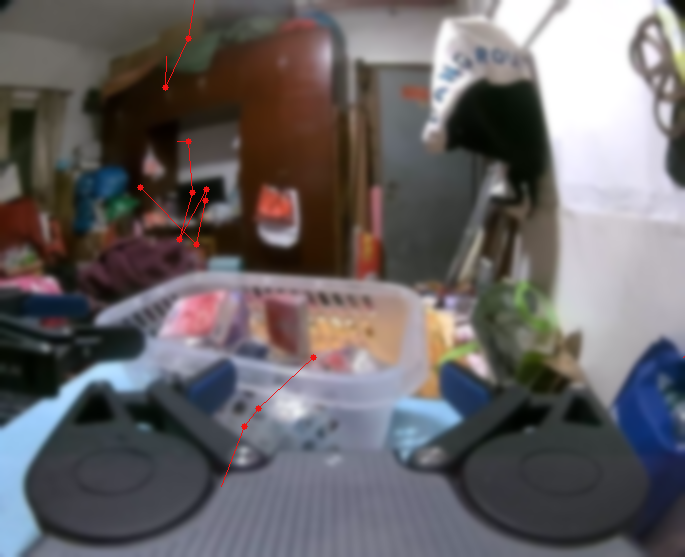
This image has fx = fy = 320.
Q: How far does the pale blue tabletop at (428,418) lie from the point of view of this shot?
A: 0.31 m
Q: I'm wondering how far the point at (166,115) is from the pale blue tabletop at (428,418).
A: 3.18 m
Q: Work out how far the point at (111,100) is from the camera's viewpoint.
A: 2.39 m
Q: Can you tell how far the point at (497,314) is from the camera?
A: 0.85 m
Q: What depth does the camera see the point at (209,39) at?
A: 2.04 m
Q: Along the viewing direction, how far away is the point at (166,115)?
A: 2.34 m
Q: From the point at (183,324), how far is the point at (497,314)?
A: 0.84 m
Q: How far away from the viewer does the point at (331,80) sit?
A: 2.02 m
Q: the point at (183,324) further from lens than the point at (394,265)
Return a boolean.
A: false
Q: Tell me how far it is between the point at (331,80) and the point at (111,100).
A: 2.56 m
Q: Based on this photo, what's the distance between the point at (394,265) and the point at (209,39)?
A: 2.67 m
